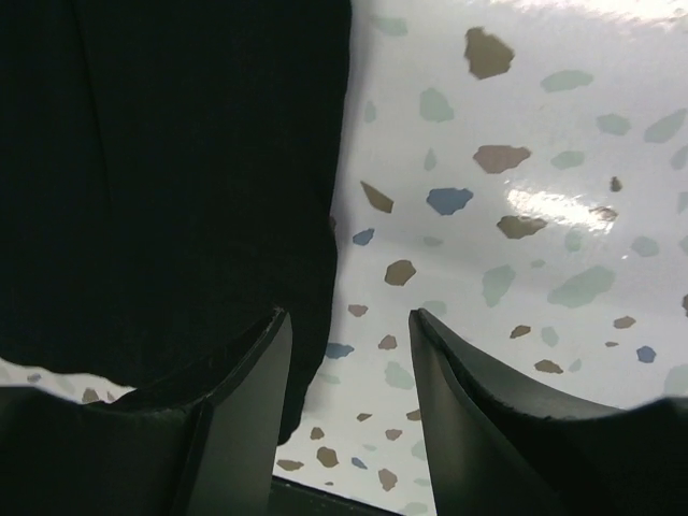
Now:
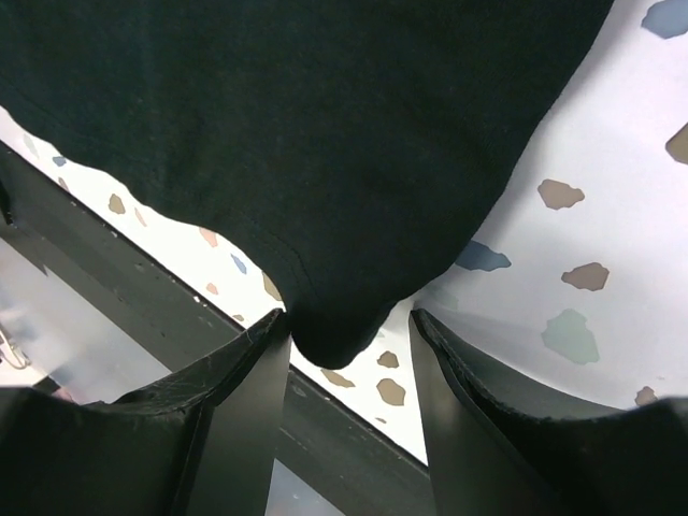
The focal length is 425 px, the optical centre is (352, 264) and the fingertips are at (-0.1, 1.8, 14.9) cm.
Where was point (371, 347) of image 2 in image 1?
[301, 428]
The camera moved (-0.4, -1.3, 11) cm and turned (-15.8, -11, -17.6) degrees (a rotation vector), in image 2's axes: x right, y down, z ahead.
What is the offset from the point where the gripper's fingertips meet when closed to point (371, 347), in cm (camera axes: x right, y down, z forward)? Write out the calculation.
Match in image 1: (301, 428)
Lens distortion: small
Corrected for the turn = (301, 428) rotated by (15.8, 11, 17.6) degrees = (356, 295)
Shift in y = 295 - 347 = -52 px
Pixels from centre = 295 - 264 = 31 px
Depth = (focal length · move down - pixels from centre · move ahead) / shift = (425 · (-1.3) - 31 · 11) / (-52) = (-552.5 - 341) / (-52) = -893.5 / (-52) = 17.2 cm
Right of the camera = (x - centre x) · depth / focal length = (371 - 352) · 17.2 / 425 = 0.8 cm
Down from the camera = (y - centre y) · depth / focal length = (347 - 264) · 17.2 / 425 = 3.4 cm
From the fingertips = (right, down, depth) - fingertips = (0.8, 3.4, 17.2) - (-0.1, 1.8, 14.9) = (0.9, 1.6, 2.3) cm
Is that point where the fingertips would close? no
